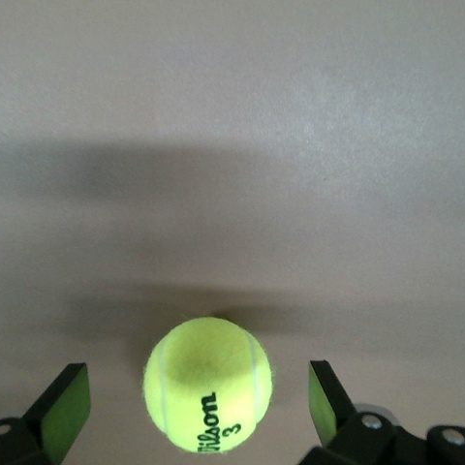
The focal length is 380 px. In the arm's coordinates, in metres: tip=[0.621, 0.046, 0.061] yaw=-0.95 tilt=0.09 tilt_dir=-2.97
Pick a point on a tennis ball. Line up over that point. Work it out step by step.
Tennis ball: pixel (207, 384)
Going straight down, the gripper lands at: (203, 347)
Offset right in the picture ≈ 0.003 m
Offset up in the picture ≈ -0.013 m
Picture right, in the arm's axes = (cos(yaw), sin(yaw)) = (cos(-0.95), sin(-0.95)) = (0.582, -0.813)
Picture up, in the arm's axes = (-sin(yaw), cos(yaw)) = (0.813, 0.582)
Move = offset right × picture right + offset up × picture up = 0.003 × (0.582, -0.813) + (-0.013) × (0.813, 0.582) = (-0.009, -0.010) m
New position = tip + move = (0.621, 0.046) + (-0.009, -0.010) = (0.612, 0.036) m
Distance to move = √((-0.009)² + (-0.010)²) = 0.013 m
Already lined up (within 0.02 m)? 0.013 < 0.02, so yes
